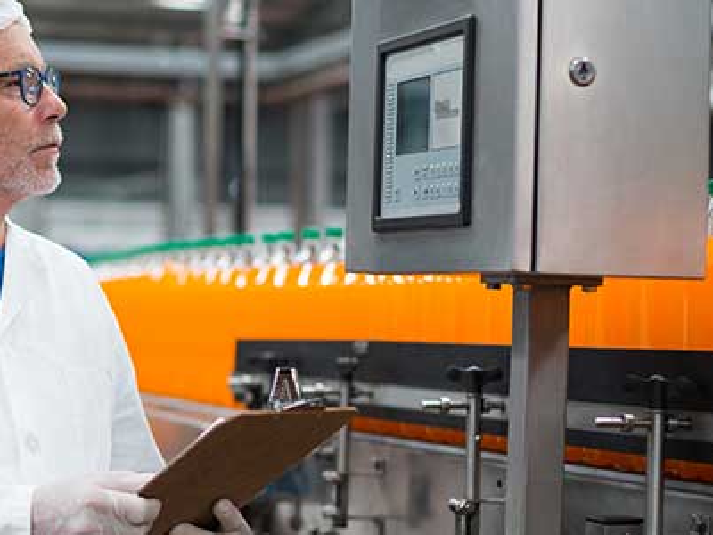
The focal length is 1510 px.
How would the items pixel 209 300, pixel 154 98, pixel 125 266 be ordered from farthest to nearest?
pixel 154 98 → pixel 125 266 → pixel 209 300

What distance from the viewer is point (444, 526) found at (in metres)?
2.07

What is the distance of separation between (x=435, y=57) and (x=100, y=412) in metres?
0.77

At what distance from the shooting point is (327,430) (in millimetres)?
1646

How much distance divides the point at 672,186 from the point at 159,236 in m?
12.6

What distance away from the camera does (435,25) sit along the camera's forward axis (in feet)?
5.23

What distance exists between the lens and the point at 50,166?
1964 millimetres

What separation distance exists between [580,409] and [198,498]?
0.45 m

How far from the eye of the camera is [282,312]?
2.92m

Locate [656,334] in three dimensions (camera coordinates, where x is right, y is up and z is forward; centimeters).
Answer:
(34, -8, 175)

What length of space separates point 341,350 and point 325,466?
0.26m

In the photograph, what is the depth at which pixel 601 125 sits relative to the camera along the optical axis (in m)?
1.48

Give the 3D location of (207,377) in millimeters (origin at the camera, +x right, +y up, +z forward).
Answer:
(-336, -247, 3388)

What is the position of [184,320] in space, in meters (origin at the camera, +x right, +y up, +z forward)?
(-0.41, -0.13, 3.59)

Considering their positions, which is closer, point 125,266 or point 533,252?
point 533,252

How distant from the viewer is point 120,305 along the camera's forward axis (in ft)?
14.1

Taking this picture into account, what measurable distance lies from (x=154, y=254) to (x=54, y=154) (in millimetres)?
2365

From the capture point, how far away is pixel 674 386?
157 centimetres

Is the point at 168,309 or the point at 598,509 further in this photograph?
the point at 168,309

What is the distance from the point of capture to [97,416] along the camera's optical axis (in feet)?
6.76

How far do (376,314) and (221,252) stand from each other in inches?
45.6

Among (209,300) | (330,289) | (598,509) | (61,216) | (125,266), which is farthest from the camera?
(61,216)

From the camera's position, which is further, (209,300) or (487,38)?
(209,300)
